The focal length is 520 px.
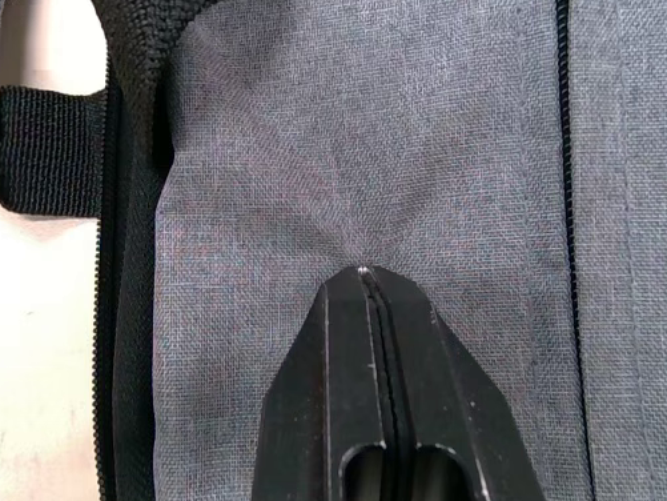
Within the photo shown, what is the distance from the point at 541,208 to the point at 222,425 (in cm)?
6.9

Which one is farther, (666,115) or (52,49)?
(52,49)

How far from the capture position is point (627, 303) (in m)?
0.09

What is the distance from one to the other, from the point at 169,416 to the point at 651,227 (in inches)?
3.61

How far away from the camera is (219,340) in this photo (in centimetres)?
9.7

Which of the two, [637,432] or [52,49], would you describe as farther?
[52,49]

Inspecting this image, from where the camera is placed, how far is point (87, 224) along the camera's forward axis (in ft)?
0.39

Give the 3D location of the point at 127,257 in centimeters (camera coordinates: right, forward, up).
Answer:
(-4.0, 10.0, -0.1)

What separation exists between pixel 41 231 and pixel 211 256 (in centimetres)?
4.7

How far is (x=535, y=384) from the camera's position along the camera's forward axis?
92 millimetres

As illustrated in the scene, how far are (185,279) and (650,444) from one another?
0.09m

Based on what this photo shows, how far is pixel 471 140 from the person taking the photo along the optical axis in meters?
0.10

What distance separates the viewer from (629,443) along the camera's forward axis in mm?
89

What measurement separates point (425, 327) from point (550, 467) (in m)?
0.04

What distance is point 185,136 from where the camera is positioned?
100 millimetres

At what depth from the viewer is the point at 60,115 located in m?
0.11

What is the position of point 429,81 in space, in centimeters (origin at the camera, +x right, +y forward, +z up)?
(1.8, 9.8, 3.2)

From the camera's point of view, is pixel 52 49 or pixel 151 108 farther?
pixel 52 49

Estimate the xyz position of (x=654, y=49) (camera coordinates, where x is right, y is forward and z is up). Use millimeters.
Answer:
(58, 94, 36)

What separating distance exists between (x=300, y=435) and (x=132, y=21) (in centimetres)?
7.2

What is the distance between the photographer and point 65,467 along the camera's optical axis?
0.352ft
